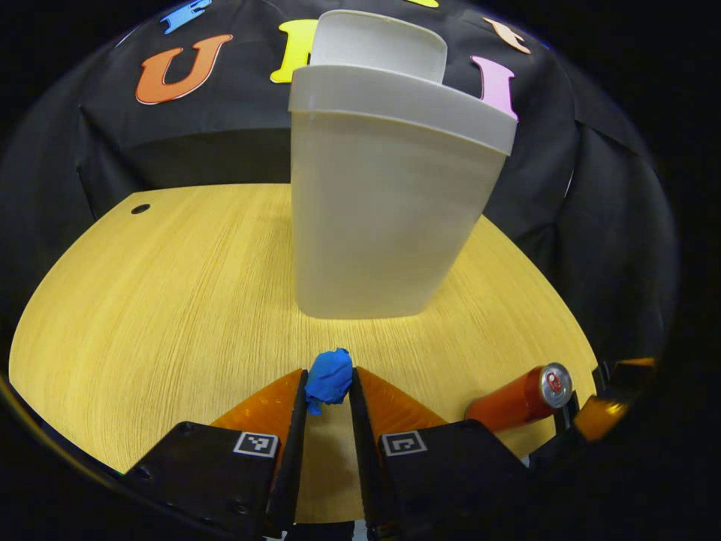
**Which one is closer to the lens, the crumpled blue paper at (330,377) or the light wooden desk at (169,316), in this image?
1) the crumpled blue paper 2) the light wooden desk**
1

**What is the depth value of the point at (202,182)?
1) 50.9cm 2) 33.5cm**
1

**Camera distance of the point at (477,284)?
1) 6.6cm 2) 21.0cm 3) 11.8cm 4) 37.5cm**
4

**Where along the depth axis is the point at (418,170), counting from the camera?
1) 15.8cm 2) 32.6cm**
1

